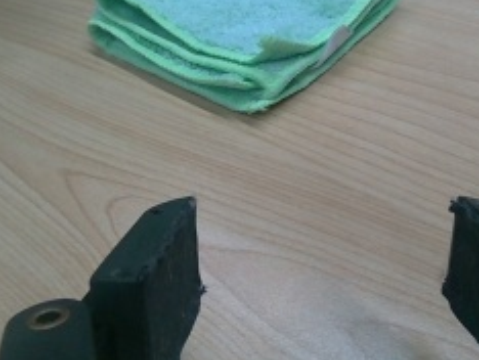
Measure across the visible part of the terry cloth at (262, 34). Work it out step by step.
Physical size ≈ 14.1 cm
Edge pixels: (93, 34), (363, 34)
Apparent size = 363 - 93 = 270 px
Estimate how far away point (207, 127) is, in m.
0.191
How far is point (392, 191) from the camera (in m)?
0.160
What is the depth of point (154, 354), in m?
0.068
